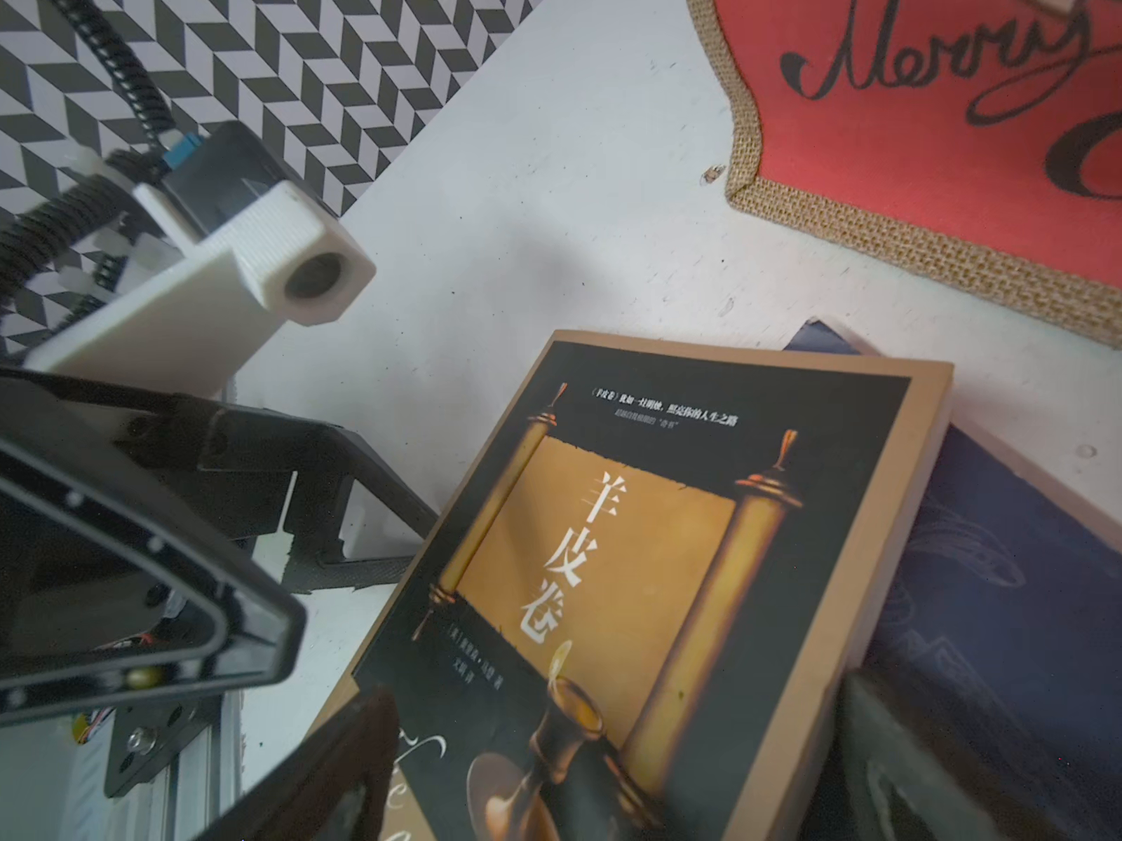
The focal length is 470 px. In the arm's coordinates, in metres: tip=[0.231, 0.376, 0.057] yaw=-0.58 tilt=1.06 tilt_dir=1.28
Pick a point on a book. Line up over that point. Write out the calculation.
Book: pixel (623, 626)
Going straight down, the gripper lands at: (609, 707)
Gap right in the picture: about 0.003 m
Gap up in the picture: about 0.017 m
Picture right, in the arm's axes = (cos(yaw), sin(yaw)) = (cos(-0.58), sin(-0.58)) = (0.836, -0.548)
Picture up, in the arm's axes = (-sin(yaw), cos(yaw)) = (0.548, 0.836)
Move = gap right * picture right + gap up * picture up = 0.003 * (0.836, -0.548) + 0.017 * (0.548, 0.836) = (0.012, 0.013) m
Goal = tip + move = (0.231, 0.376) + (0.012, 0.013) = (0.243, 0.389) m
Length of the move = sqrt(0.012^2 + 0.013^2) = 0.018 m
Already lined up (within 0.02 m)? 0.018 < 0.02, so yes
